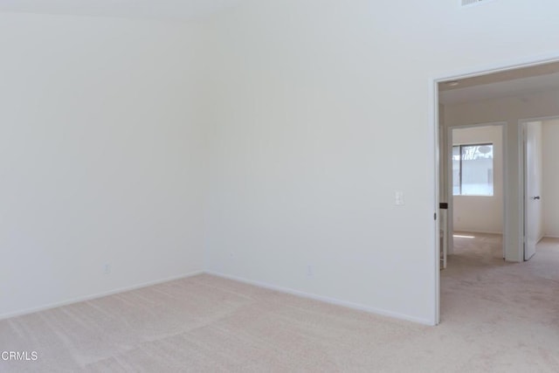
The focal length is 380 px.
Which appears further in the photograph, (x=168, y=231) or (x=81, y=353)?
(x=168, y=231)

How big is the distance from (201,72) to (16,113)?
7.08 feet

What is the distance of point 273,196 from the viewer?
14.7ft

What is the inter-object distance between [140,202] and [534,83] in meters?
5.36

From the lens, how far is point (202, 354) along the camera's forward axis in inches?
108

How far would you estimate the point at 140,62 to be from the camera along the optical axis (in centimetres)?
436

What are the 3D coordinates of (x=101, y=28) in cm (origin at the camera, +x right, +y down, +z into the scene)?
(-176, -157, 380)

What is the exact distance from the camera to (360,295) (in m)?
3.70

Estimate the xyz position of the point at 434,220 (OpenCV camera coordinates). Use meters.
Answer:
(1.31, 0.29, 3.24)

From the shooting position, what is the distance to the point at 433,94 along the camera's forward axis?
323cm

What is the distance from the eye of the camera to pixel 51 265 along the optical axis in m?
3.91

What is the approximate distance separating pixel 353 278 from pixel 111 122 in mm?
3154

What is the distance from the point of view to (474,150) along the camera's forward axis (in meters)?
9.01

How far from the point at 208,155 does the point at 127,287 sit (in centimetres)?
198

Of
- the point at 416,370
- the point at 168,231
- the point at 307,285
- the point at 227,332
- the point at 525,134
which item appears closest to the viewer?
the point at 416,370

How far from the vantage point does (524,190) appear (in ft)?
19.1

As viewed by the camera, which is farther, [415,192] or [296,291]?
[296,291]

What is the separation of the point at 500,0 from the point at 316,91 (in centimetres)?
175

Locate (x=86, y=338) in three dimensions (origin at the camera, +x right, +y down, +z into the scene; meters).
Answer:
(-1.54, 1.22, 3.06)

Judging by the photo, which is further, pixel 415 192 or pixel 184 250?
pixel 184 250

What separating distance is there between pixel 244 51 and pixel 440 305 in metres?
3.59

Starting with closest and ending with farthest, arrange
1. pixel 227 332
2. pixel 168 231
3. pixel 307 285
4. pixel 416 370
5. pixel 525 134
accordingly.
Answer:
pixel 416 370 < pixel 227 332 < pixel 307 285 < pixel 168 231 < pixel 525 134

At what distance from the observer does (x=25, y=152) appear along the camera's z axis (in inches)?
146
